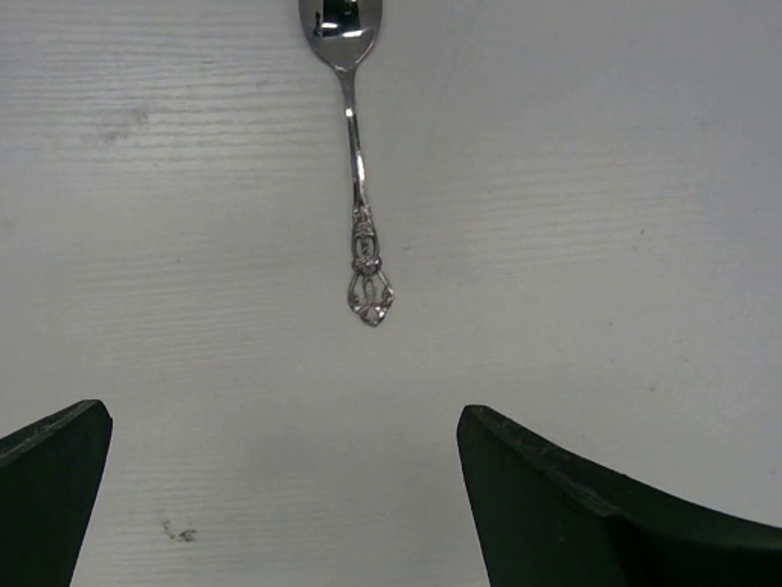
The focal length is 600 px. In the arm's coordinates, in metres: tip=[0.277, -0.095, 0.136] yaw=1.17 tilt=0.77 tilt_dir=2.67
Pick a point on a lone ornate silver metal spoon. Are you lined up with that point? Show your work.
Lone ornate silver metal spoon: pixel (355, 141)
Spot straight below the gripper: (274, 354)
Offset right in the image ≈ 0.035 m
Offset up in the image ≈ 0.094 m
Image right, in the arm's axes = (cos(yaw), sin(yaw)) = (cos(1.17), sin(1.17)) = (0.390, 0.921)
Image up, in the arm's axes = (-sin(yaw), cos(yaw)) = (-0.921, 0.390)
Move = offset right · image right + offset up · image up = 0.035 · (0.390, 0.921) + 0.094 · (-0.921, 0.390) = (-0.073, 0.069) m
Target = tip + move = (0.277, -0.095) + (-0.073, 0.069) = (0.204, -0.026) m
Distance to move = √((-0.073)² + 0.069²) = 0.100 m
Lined up (within 0.02 m)? 0.100 ≥ 0.02, so no
